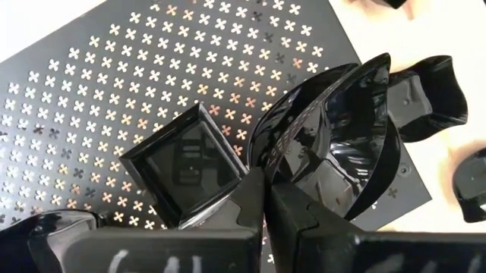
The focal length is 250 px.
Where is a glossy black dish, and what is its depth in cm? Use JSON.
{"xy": [183, 165], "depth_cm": 16.2}
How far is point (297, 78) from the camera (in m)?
0.166
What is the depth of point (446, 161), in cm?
32.1
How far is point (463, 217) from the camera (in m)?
0.323
